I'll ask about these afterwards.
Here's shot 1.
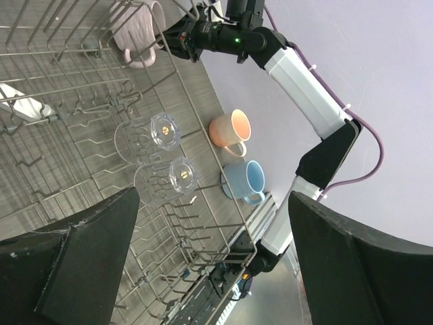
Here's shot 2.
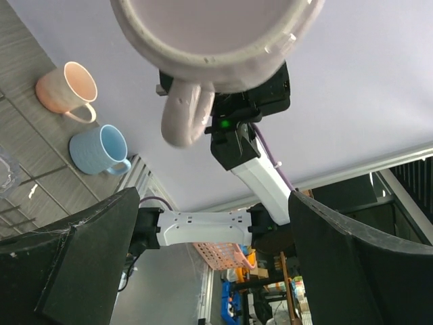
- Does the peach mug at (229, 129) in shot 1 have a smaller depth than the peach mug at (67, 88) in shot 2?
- no
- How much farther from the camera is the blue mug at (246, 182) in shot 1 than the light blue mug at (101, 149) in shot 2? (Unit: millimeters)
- 127 mm
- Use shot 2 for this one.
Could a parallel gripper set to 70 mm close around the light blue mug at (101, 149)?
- no
